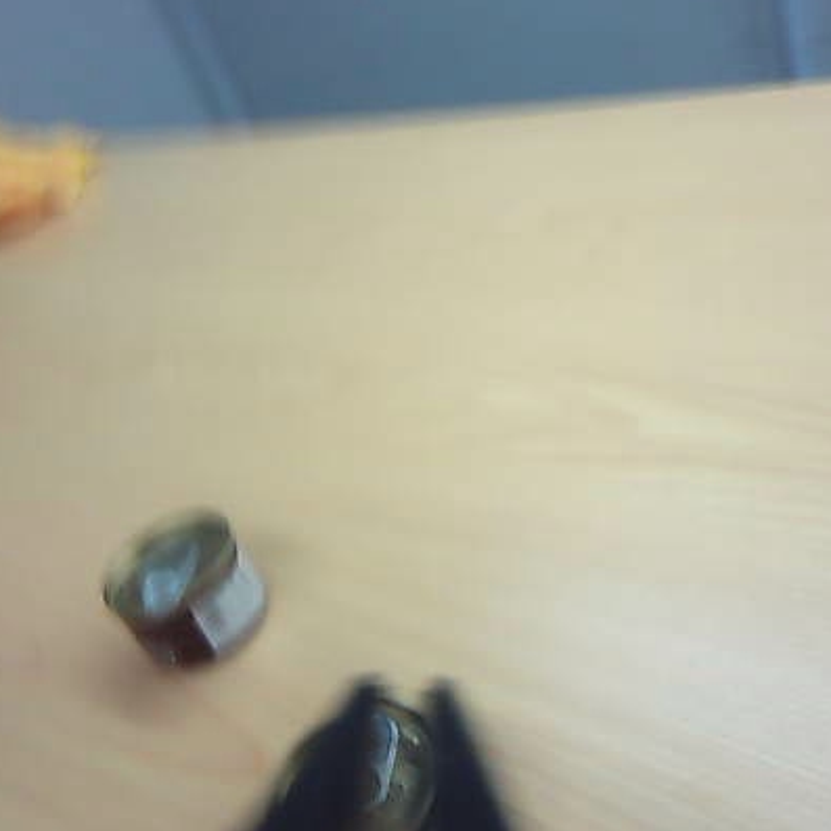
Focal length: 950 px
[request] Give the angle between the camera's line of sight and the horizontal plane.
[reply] Approximately 34 deg.
